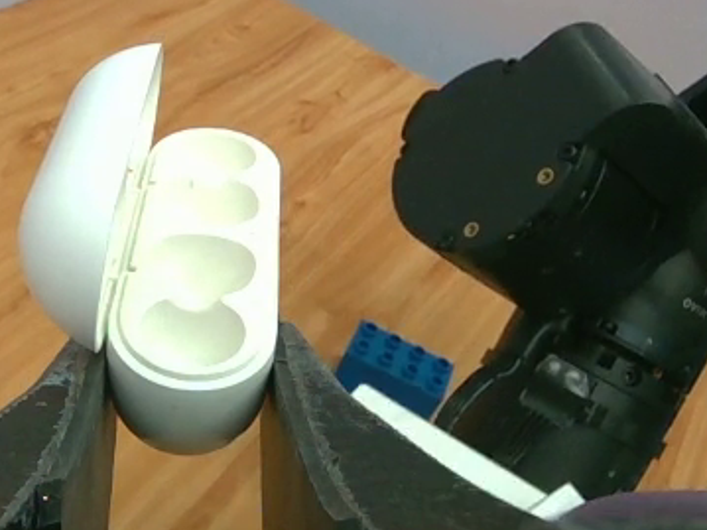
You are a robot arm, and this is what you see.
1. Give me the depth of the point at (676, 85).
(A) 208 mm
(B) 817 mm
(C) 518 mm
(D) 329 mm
B
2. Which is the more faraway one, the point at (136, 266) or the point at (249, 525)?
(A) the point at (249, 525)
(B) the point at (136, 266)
A
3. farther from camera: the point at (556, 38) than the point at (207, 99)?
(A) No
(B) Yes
A
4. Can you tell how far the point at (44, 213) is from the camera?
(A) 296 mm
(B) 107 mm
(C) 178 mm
B
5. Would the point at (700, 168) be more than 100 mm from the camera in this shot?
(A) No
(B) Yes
B
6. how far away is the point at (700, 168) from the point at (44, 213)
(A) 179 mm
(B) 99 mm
A
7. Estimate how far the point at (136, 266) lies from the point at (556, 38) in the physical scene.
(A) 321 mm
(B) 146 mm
B
